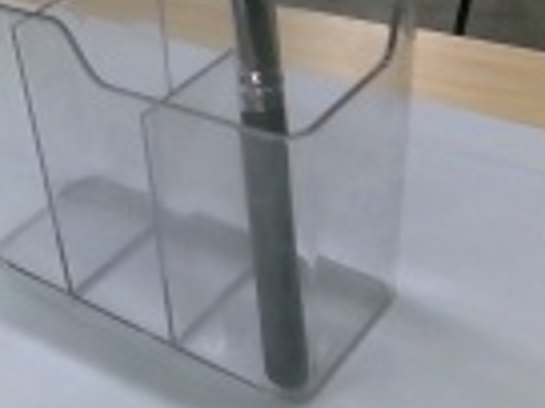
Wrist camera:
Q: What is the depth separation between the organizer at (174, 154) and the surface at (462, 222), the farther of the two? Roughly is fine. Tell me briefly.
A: By about 9 cm.
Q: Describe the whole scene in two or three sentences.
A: A clear plastic holder with several compartments sits on a pale surface. A dark pen-like object with a shiny band stands in one of the compartments. Behind it is a strip of light wood, with a darker area beyond.
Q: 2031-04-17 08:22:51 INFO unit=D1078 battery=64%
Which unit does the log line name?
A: D1078
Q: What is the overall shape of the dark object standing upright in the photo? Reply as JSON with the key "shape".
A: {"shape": "long thin cylinder"}
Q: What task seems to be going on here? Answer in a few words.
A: Putting a pen in or taking it out of a holder
